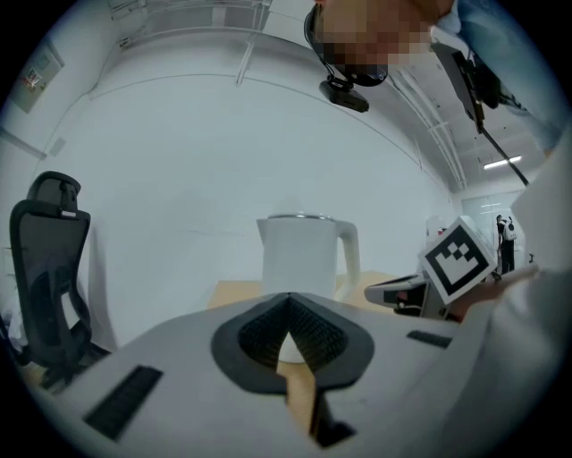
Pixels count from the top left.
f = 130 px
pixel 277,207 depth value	0.68 m
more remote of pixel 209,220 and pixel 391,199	pixel 391,199
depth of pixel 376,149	1.02 m
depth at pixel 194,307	0.51 m
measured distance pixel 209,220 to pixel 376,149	1.46 m
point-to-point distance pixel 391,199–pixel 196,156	1.49 m
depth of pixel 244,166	0.63 m
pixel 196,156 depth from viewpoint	0.55 m
